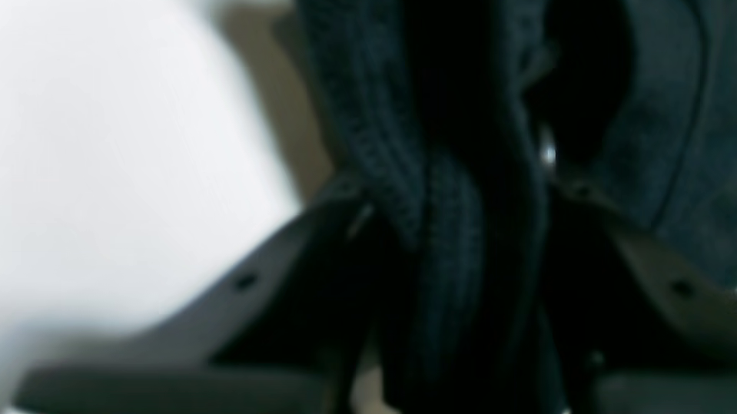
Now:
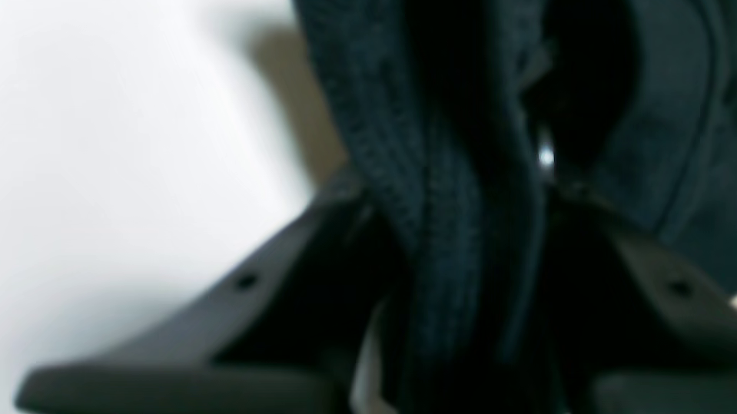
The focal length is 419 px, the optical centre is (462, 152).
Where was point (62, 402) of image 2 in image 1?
on the gripper
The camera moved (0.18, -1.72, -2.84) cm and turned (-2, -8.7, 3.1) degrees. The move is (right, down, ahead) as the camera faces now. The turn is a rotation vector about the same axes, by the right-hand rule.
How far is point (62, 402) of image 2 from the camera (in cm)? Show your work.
Match in image 1: it moves with the camera, so can't triangulate
Depth ≈ 3.9 cm
